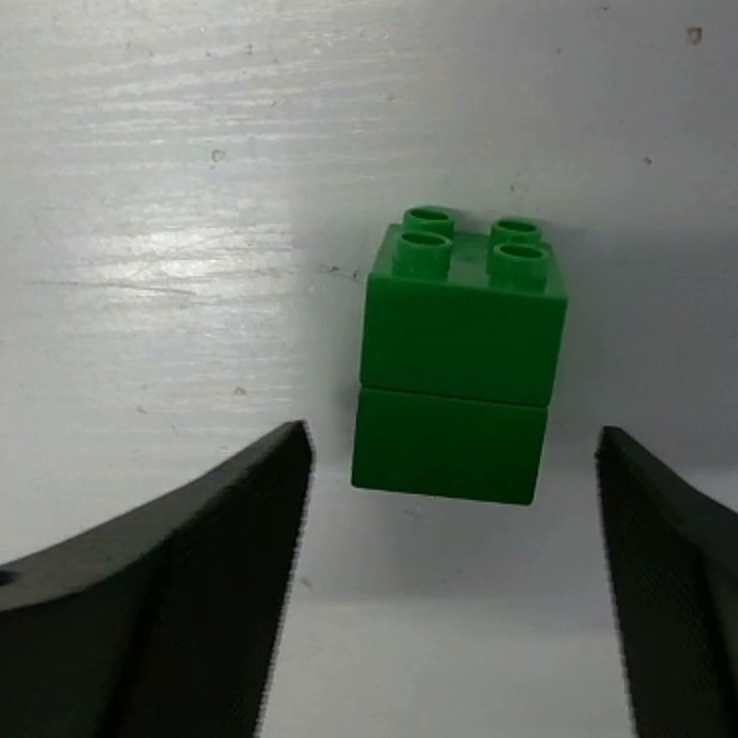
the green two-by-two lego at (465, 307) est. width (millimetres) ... 31
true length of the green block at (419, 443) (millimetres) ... 30
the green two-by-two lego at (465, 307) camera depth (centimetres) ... 12
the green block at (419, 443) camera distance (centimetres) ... 13
